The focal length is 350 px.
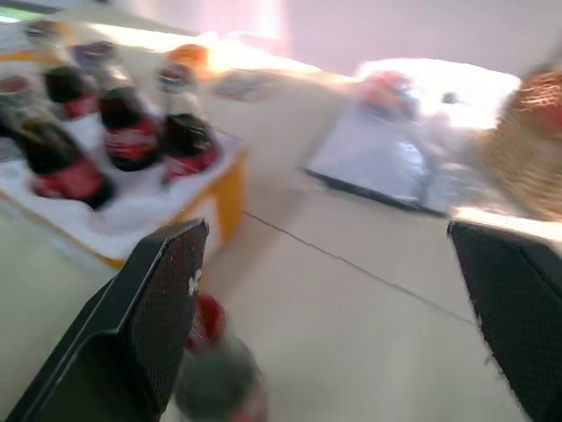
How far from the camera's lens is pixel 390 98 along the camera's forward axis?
1.774 ft

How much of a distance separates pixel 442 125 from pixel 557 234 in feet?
0.70

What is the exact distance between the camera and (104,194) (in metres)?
0.32

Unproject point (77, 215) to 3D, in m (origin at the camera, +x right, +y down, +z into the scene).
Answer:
(-0.160, 0.006, 0.275)

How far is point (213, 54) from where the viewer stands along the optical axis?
690mm

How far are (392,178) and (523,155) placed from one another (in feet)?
0.51

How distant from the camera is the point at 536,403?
66 mm

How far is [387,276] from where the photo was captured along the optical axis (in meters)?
0.36

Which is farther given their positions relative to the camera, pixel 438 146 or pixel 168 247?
pixel 438 146

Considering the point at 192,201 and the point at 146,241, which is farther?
the point at 192,201

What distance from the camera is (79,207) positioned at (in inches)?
11.05

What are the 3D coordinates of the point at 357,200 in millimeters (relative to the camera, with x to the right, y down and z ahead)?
(103, -10, 441)

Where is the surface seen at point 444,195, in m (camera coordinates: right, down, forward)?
(0.216, -0.017, 0.442)

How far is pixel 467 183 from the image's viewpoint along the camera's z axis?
457 mm

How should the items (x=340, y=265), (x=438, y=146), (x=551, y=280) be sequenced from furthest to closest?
(x=438, y=146)
(x=340, y=265)
(x=551, y=280)

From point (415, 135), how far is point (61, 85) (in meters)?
0.46

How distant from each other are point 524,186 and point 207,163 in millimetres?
393

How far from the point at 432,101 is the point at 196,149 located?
1.384ft

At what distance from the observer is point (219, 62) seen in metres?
0.67

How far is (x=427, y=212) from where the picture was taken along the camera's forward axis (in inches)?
16.94

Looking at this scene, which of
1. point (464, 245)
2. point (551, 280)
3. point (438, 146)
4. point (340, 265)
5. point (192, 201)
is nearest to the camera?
point (551, 280)

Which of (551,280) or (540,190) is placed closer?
(551,280)

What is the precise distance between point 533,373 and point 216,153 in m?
0.28
